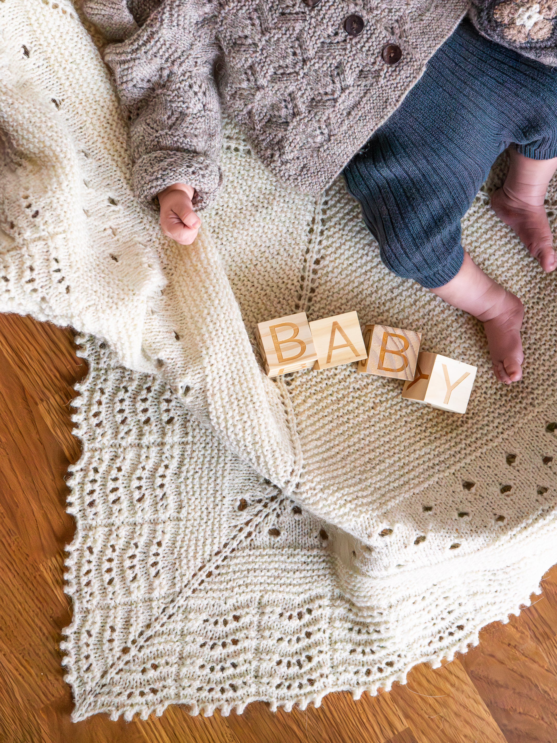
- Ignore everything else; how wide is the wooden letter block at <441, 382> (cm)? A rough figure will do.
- 5 cm.
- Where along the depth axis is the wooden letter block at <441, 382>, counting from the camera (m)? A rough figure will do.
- 0.66 m.
